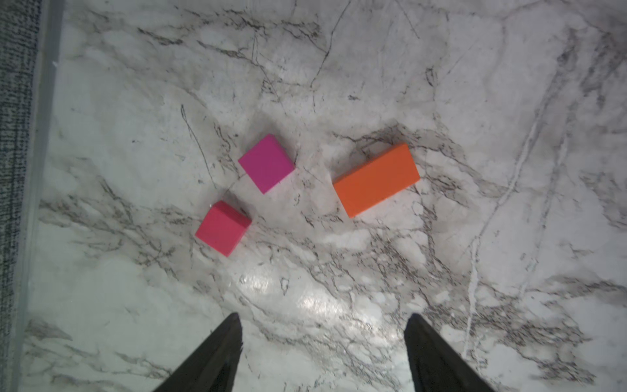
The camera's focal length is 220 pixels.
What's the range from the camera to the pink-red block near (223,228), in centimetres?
16.9 cm
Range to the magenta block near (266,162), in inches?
6.3 in
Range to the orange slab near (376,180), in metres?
0.164 m
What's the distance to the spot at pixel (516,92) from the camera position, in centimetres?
16.5 cm
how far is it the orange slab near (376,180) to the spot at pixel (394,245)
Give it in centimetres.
6.2 cm
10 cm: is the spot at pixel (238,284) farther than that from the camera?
yep
